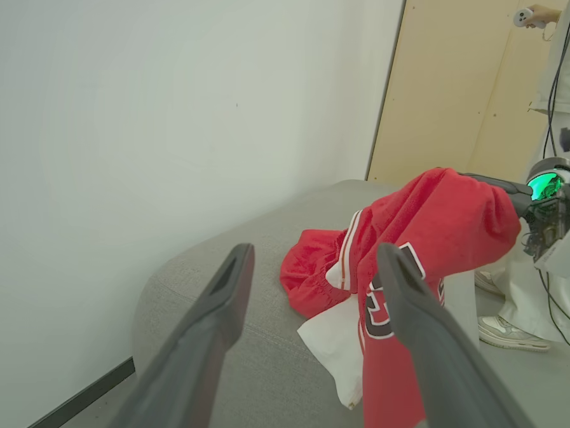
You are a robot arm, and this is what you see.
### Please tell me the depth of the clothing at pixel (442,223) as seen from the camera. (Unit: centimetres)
23.2 centimetres.

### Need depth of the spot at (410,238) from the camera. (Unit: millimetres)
235 millimetres.

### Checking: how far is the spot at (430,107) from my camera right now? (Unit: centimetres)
166.3 centimetres.

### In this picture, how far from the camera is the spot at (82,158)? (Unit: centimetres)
49.9 centimetres.

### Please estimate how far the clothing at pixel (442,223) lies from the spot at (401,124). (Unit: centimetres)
170.5 centimetres.

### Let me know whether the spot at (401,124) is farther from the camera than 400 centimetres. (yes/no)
No.

